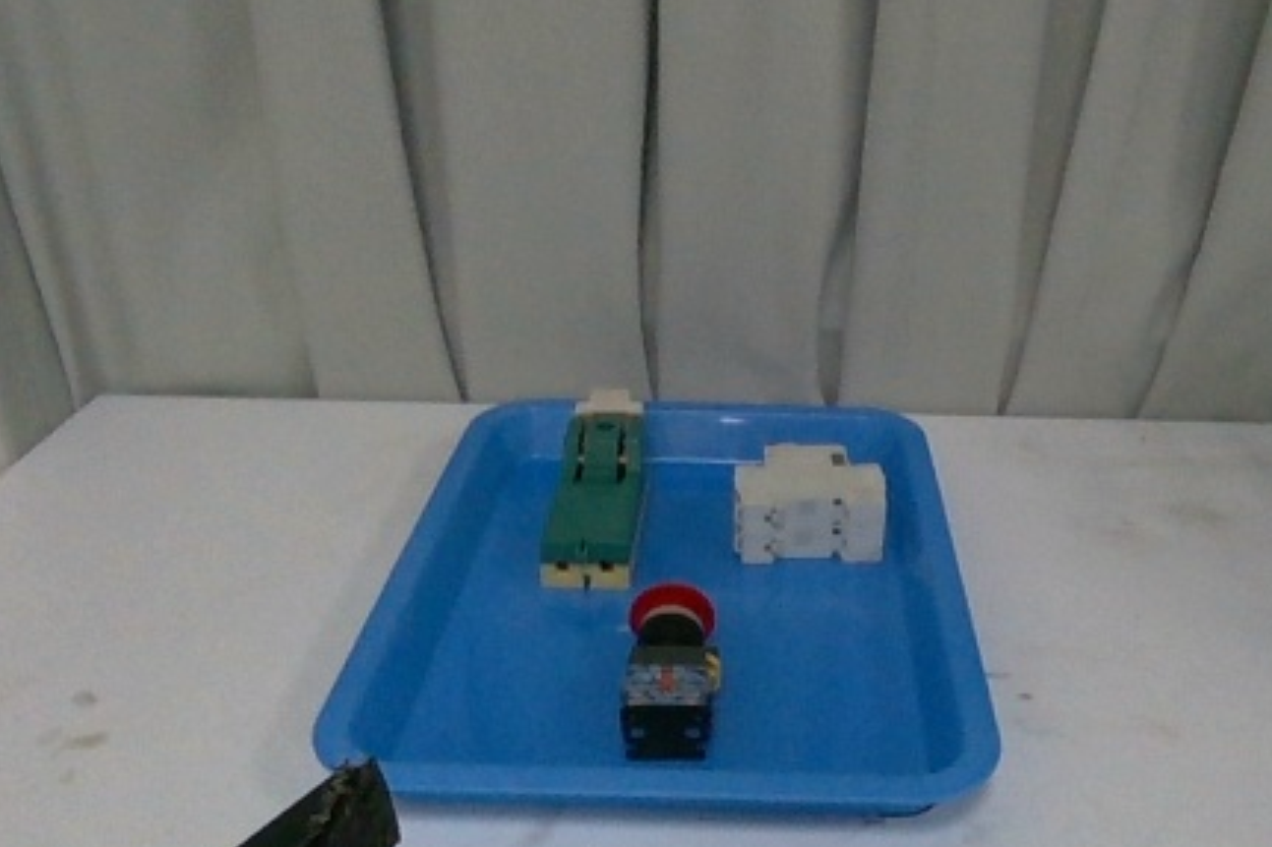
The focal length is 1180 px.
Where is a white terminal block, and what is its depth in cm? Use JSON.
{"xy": [807, 500], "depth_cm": 59.6}
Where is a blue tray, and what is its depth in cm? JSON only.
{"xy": [479, 683], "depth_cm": 52.7}
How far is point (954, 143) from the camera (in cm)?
65.3
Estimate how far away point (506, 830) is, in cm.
45.8
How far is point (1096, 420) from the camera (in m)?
0.773
